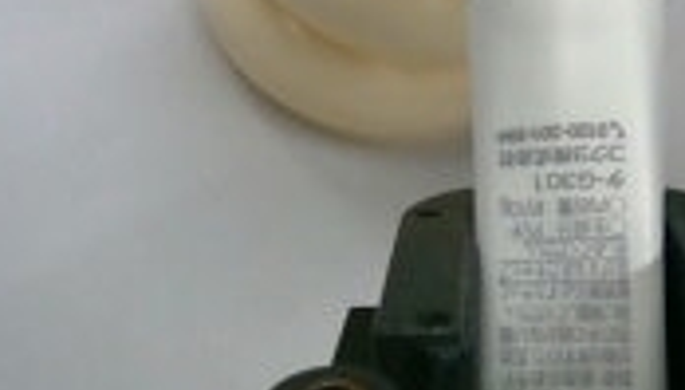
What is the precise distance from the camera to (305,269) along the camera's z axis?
0.755 feet

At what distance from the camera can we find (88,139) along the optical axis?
237mm

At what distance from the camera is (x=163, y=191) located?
234 millimetres

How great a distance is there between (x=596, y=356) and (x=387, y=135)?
0.169m

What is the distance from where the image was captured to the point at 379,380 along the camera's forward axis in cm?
7.3

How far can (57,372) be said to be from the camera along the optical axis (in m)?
0.202

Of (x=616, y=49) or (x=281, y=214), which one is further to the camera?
(x=281, y=214)

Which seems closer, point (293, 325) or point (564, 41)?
point (564, 41)

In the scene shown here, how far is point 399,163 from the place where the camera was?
0.844 ft

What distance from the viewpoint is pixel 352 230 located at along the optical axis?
240 millimetres

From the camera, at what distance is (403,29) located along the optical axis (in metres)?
0.213

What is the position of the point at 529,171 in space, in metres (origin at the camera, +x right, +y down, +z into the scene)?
(0.020, -0.003, 0.091)

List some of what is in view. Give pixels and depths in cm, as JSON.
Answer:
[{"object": "tube", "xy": [568, 124], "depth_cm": 9.0}, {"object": "cup", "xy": [332, 25], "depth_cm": 22.0}]

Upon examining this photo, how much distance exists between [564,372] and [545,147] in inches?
0.95

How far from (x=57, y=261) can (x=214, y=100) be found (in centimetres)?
6.5

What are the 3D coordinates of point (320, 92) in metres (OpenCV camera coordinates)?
(-0.005, -0.028, 0.239)

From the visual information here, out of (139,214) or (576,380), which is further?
(139,214)
